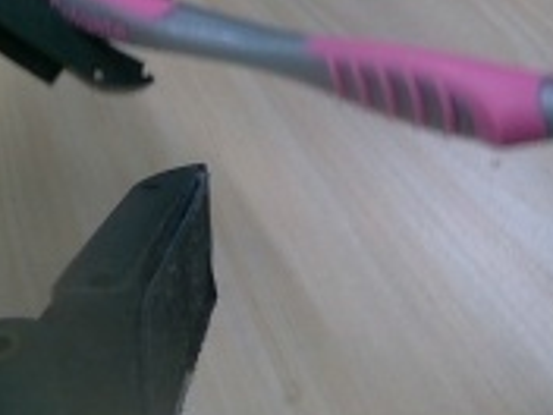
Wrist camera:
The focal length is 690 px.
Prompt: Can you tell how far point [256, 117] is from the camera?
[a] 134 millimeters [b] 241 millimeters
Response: [b]

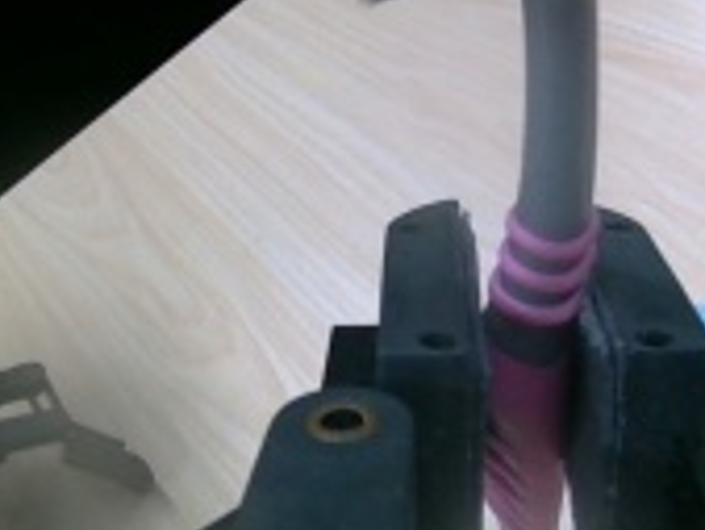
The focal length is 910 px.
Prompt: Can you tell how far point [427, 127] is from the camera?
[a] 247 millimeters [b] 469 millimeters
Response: [b]

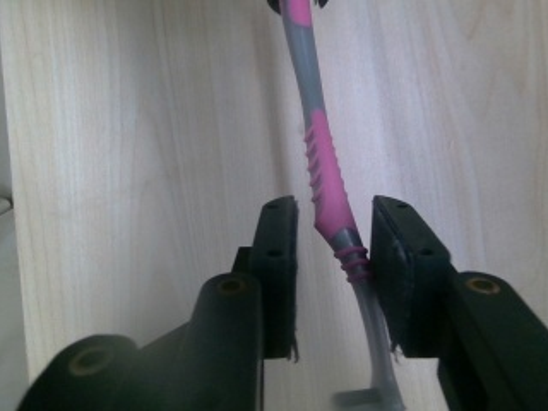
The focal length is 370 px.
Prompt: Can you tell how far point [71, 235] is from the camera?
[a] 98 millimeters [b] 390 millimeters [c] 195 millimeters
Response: [c]

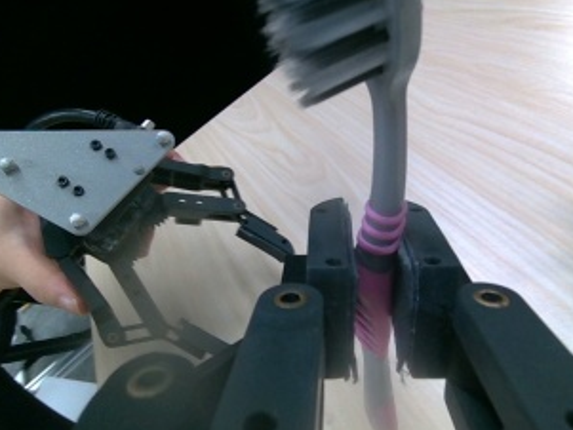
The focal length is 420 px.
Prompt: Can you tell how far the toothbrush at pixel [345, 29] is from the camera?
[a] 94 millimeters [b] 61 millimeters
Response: [b]

